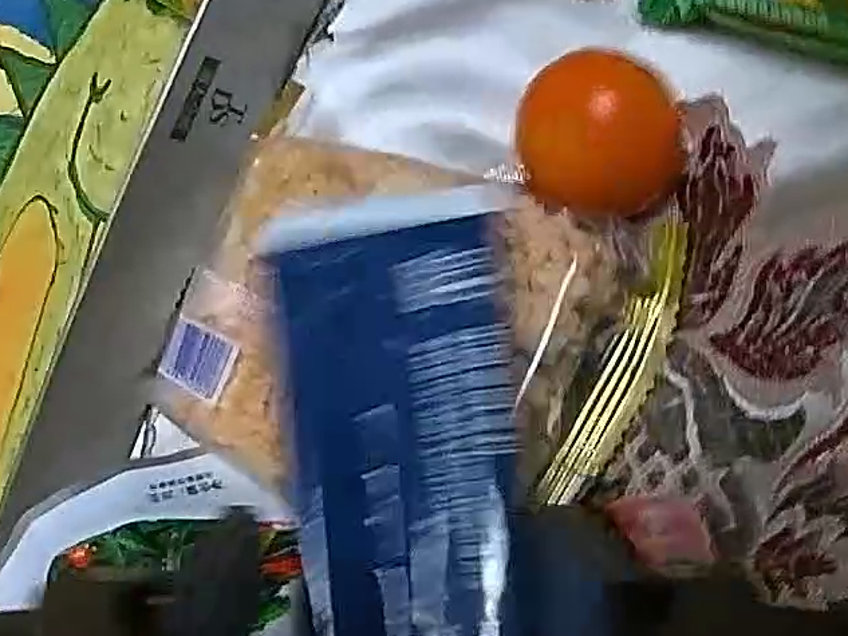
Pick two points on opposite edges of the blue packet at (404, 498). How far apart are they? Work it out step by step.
True size ≈ 3.3 cm
Opposite edges: (297, 507), (513, 489)
Size in the image = √((513 - 297)² + (507 - 489)²) = 217 px
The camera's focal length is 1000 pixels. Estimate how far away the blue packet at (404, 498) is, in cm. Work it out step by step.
Distance from the camera = focal length × true size / size in the image = 1000 × 3.3 / 217 = 15.2 cm
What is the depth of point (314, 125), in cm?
25.1
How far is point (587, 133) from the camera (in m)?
0.172
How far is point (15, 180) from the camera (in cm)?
41.2
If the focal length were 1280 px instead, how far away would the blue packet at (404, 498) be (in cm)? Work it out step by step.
Distance from the camera = focal length × true size / size in the image = 1280 × 3.3 / 217 = 19.5 cm
